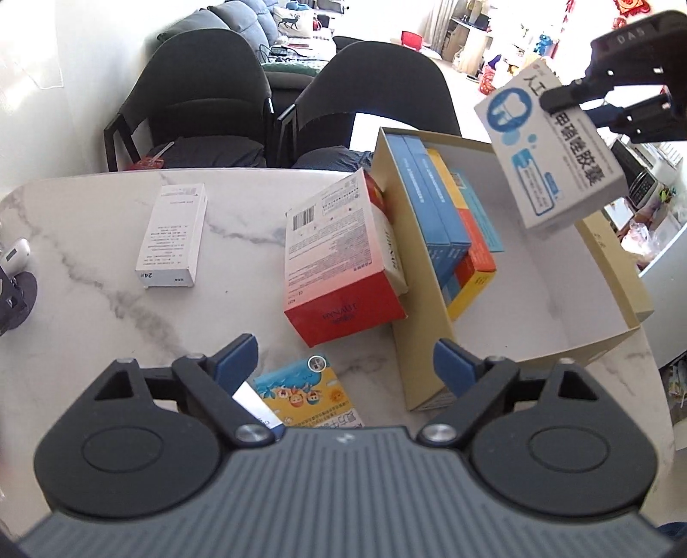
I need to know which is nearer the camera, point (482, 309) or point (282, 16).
point (482, 309)

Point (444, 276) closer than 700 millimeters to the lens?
yes

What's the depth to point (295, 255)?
roughly 308 millimeters

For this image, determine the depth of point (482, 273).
roughly 262 millimeters

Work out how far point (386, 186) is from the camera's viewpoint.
roughly 332 millimeters

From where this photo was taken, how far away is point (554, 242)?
roughly 364 millimeters

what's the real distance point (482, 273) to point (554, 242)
roughly 197 millimeters

